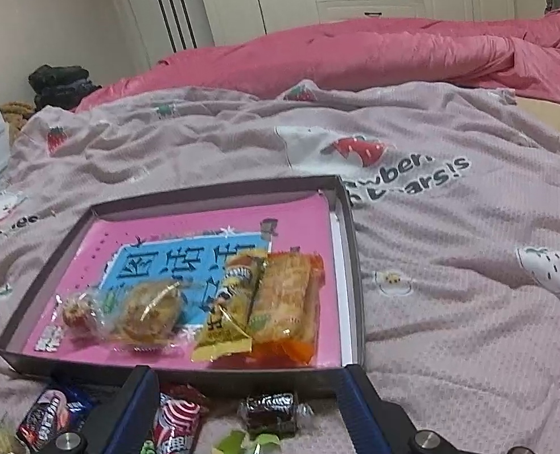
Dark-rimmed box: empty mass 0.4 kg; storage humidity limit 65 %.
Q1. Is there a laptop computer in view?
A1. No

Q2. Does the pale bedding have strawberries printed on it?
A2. Yes, there are red strawberries printed on the pale bedding.

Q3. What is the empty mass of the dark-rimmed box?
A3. 0.4 kg

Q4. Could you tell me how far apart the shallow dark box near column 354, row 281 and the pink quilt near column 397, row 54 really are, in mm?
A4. 652

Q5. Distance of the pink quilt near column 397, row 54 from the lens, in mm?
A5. 687

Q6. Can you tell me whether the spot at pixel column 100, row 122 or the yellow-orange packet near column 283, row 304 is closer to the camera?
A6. yellow-orange packet near column 283, row 304

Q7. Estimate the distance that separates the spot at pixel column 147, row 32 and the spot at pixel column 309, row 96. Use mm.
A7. 3136

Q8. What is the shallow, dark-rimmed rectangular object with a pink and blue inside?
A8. An open box or tray

